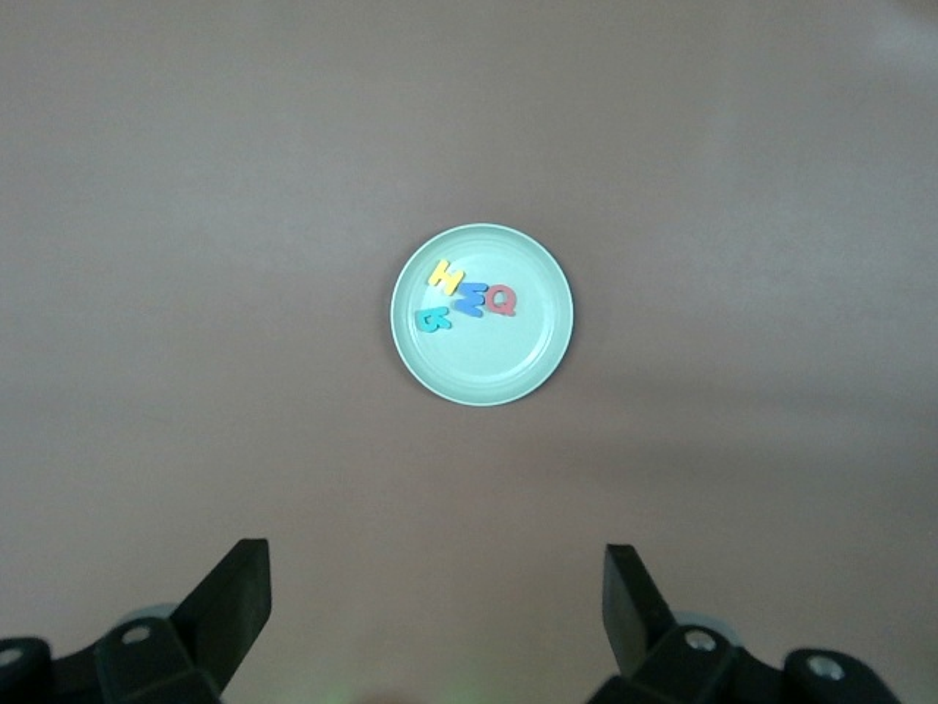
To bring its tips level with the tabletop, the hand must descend 0.495 meters.
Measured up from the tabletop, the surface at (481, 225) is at 0.025 meters.
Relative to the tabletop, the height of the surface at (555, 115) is 0.000 meters.
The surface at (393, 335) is 0.026 meters above the tabletop.
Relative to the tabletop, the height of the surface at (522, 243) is 0.018 meters.
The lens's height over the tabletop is 0.650 meters.
